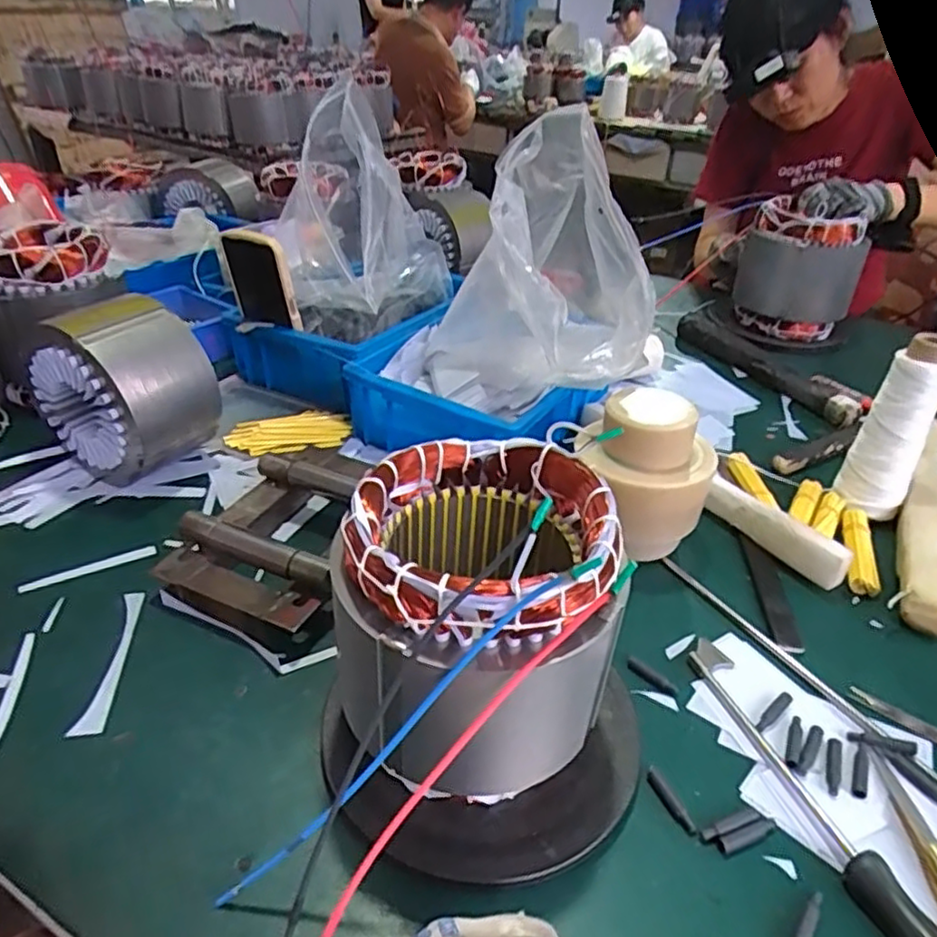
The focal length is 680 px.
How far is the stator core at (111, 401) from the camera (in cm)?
61.7
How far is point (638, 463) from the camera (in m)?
0.509
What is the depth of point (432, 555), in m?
0.304
